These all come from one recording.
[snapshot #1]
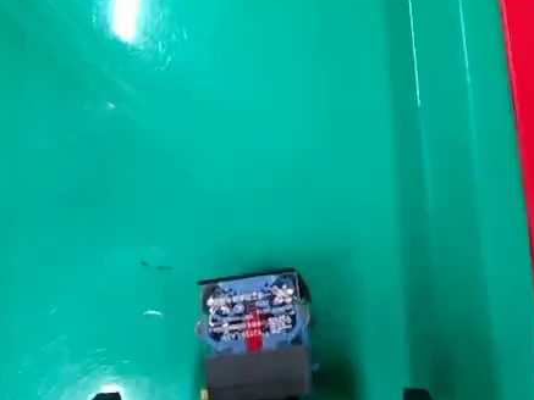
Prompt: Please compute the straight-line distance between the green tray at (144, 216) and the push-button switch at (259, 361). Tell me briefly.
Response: 3 inches or so.

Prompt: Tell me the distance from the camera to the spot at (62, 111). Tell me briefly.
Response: About 8 inches from the camera.

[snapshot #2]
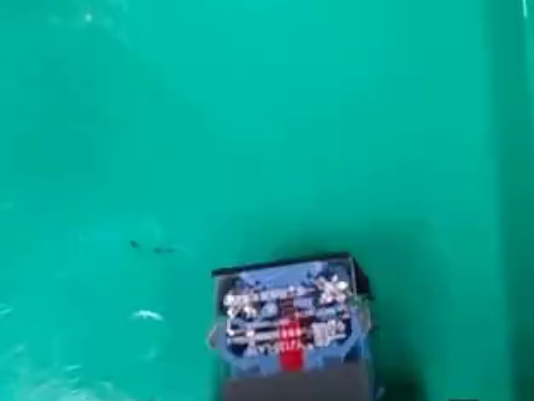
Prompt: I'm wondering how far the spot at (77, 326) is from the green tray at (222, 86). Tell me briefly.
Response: I get 3 inches.

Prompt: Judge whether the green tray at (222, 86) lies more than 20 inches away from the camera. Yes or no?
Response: No

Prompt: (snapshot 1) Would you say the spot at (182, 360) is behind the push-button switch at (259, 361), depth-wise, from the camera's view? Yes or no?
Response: Yes

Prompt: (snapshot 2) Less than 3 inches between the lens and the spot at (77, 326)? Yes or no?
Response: No

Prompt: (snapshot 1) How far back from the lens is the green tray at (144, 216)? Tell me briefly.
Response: About 8 inches.

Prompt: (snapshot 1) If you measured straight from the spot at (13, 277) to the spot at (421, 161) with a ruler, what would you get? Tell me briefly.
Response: approx 7 inches

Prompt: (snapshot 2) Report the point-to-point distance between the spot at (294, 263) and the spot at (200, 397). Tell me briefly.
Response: Straight line: 2 inches.

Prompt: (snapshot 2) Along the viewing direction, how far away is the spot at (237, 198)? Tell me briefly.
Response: Maybe 7 inches.

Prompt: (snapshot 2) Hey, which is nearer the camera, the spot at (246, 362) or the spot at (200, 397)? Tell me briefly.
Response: The spot at (246, 362) is nearer the lens.

